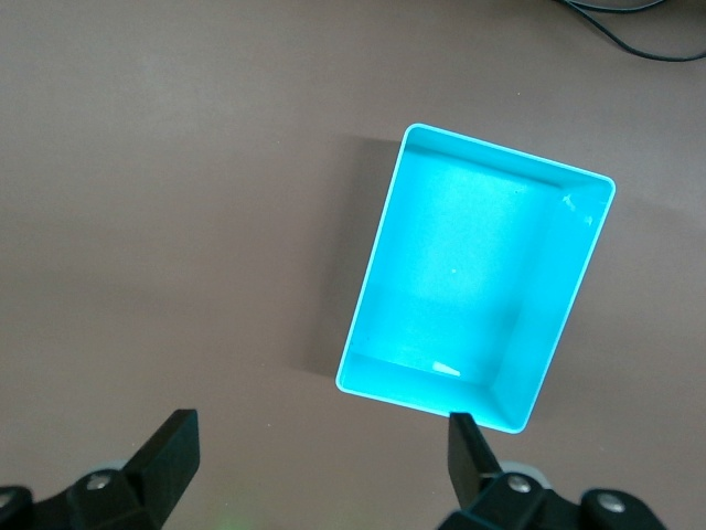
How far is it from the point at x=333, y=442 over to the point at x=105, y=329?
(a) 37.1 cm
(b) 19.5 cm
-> (a) 37.1 cm
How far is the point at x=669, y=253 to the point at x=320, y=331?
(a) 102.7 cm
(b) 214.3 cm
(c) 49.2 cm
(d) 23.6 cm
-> (c) 49.2 cm
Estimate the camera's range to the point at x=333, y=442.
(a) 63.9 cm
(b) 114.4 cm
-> (a) 63.9 cm
